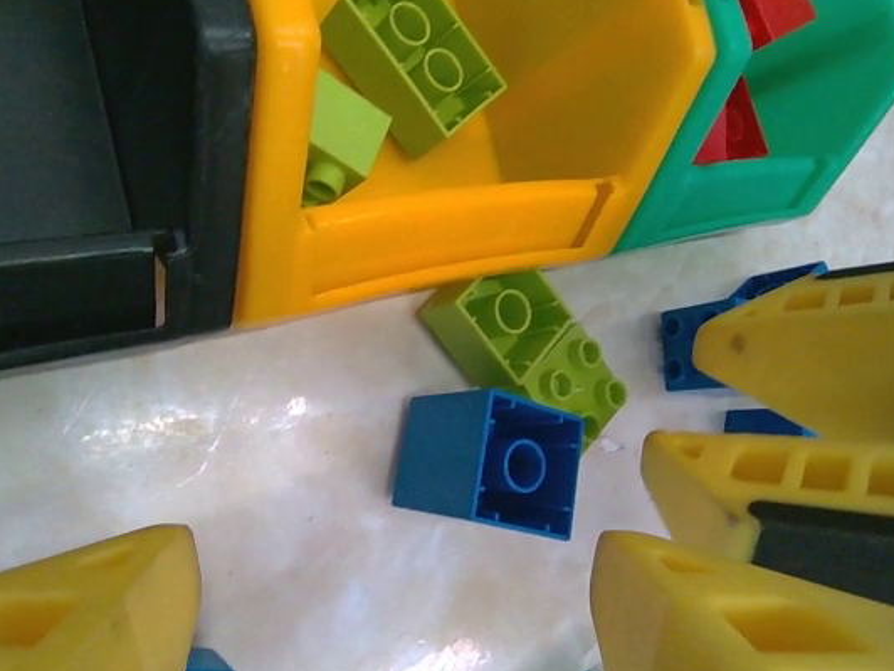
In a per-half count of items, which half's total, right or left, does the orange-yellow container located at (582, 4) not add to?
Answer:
Left
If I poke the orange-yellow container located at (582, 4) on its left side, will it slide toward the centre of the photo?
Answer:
No
